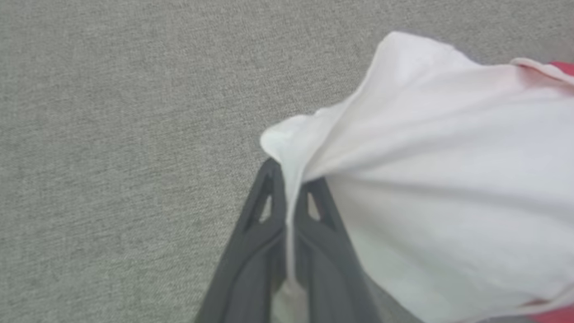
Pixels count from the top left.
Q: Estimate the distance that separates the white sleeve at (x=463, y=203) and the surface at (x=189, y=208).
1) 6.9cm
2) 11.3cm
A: 2) 11.3cm
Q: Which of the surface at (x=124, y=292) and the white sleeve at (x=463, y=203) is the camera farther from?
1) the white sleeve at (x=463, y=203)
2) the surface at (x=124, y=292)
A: 2) the surface at (x=124, y=292)
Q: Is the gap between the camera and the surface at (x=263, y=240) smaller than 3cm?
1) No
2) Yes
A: 1) No
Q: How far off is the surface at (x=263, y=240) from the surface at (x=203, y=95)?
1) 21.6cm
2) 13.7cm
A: 2) 13.7cm
